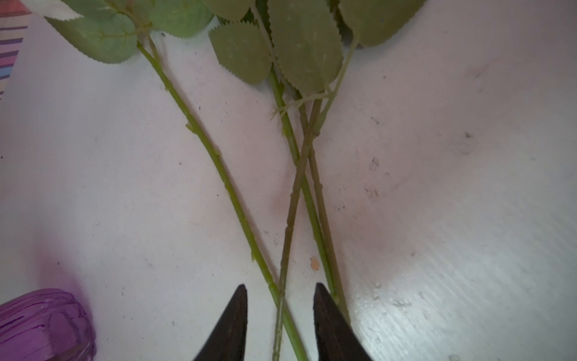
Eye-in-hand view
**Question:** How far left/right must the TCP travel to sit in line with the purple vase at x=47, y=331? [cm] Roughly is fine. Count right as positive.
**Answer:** -20

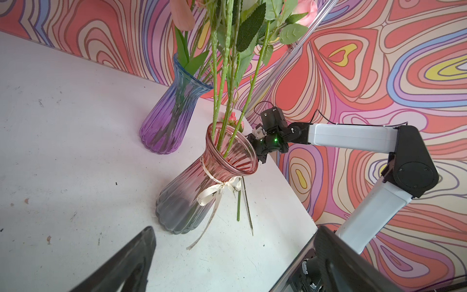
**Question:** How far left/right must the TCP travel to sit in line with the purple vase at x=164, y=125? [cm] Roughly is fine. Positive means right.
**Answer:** -16

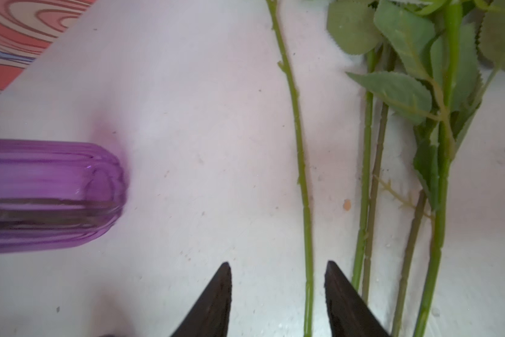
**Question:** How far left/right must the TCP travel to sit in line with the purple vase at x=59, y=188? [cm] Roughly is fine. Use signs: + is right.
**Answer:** -19

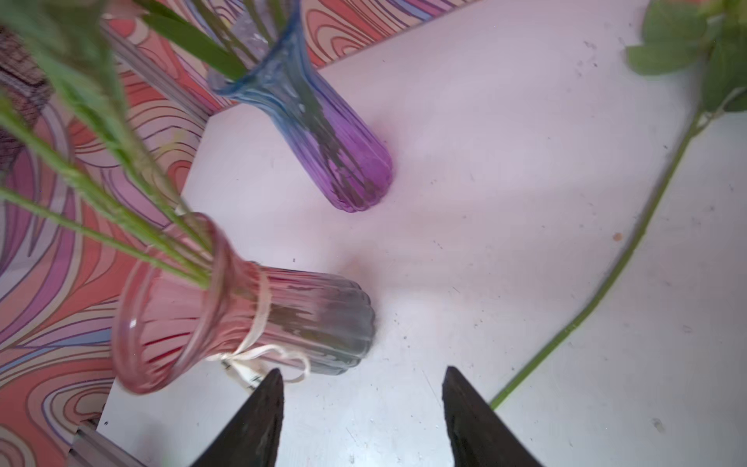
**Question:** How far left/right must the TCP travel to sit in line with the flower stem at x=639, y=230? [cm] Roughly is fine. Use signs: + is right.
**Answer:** 25

